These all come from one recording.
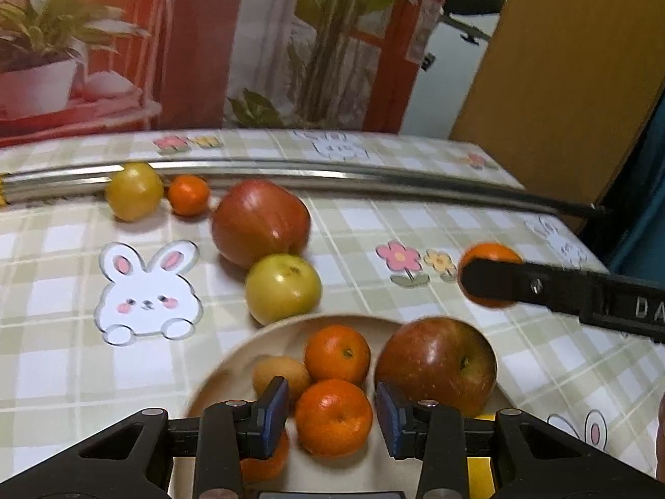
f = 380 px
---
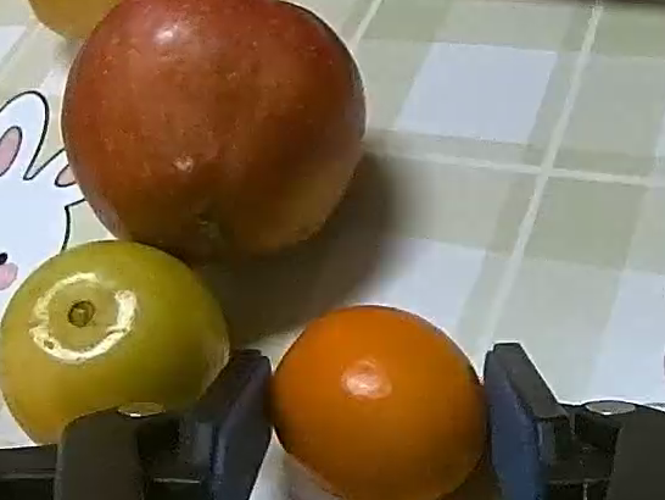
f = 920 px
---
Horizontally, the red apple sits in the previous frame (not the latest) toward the right.
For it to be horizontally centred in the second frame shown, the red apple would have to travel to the right.
